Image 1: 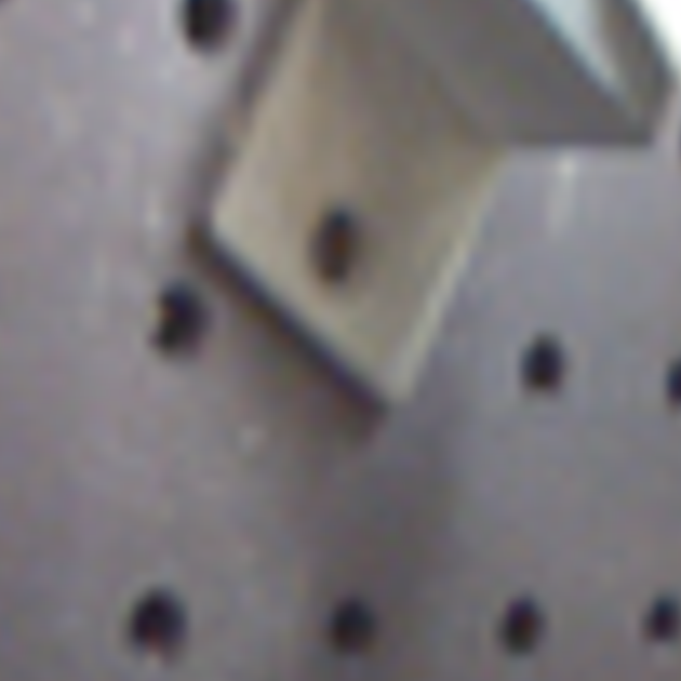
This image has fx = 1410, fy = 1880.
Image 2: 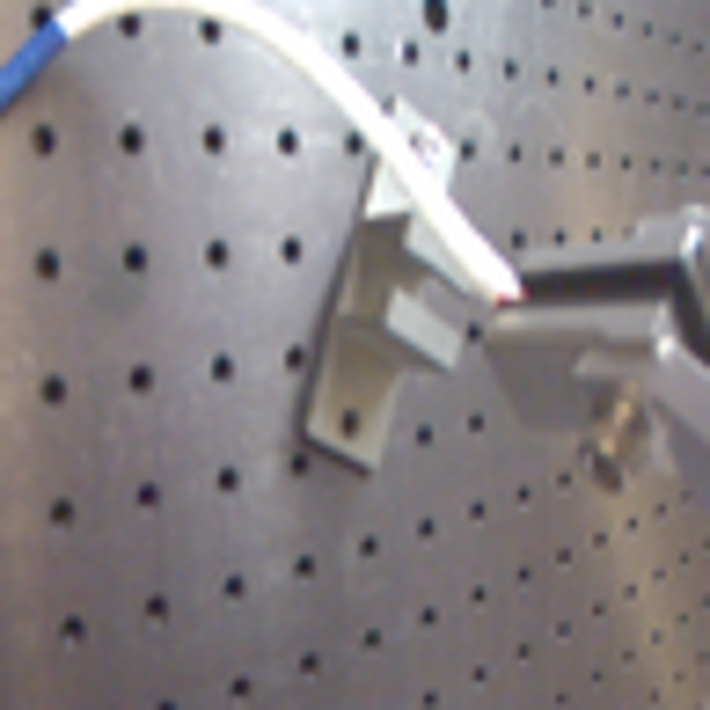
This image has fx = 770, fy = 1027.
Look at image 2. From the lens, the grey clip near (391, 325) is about 22 cm away.
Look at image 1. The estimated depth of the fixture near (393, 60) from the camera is 16 cm.
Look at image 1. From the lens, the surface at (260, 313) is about 15 cm away.
